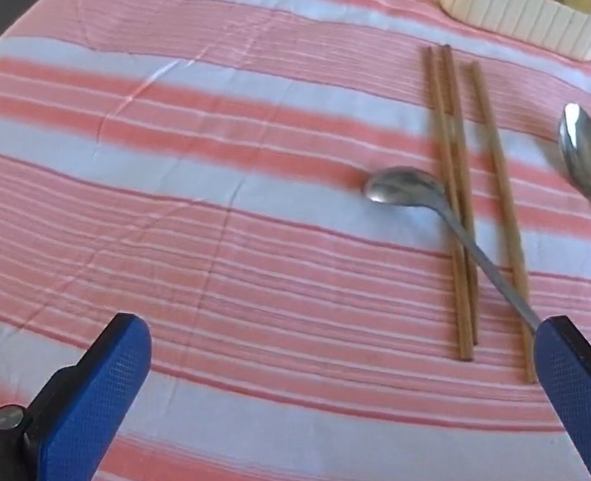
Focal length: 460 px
Q1. How far off is the spot at (x=153, y=70) from whoever took this picture? Report lengths in mm.
A1. 266 millimeters

Q2. the depth at the spot at (x=351, y=220)? Report lengths in mm.
A2. 218 millimeters

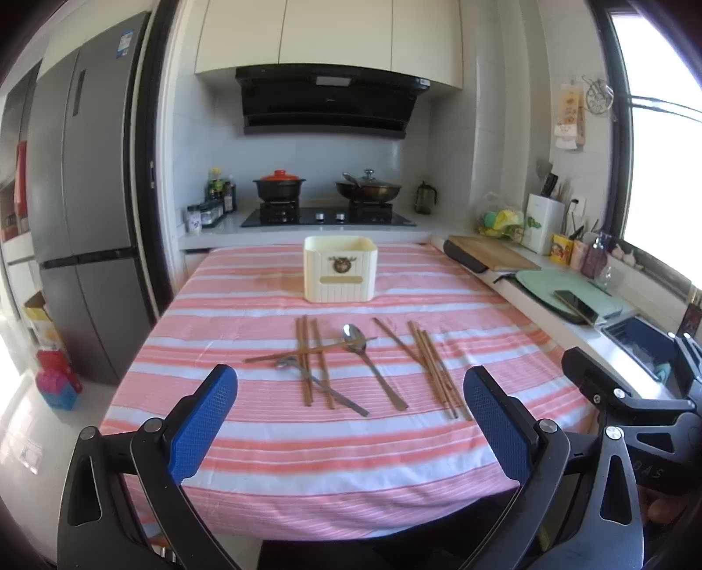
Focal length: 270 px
Q3. How far off is the spot at (x=311, y=74) from whoever took this picture? Report lengths in mm.
A3. 895 millimeters

Q4. the depth at the spot at (x=315, y=140)? Report lengths in mm.
A4. 1337 millimeters

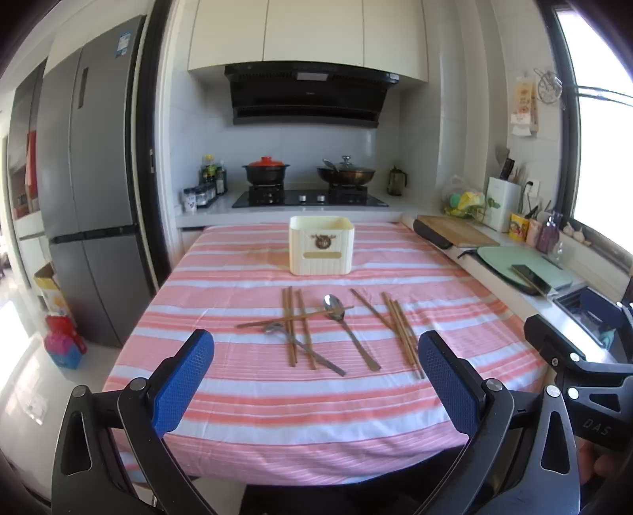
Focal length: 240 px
Q5. How far off is the spot at (x=488, y=212) from whoever took this picture? Report lengths in mm.
A5. 959 millimeters

Q6. the depth at the spot at (x=302, y=333)? Report lengths in mm.
A6. 435 millimeters

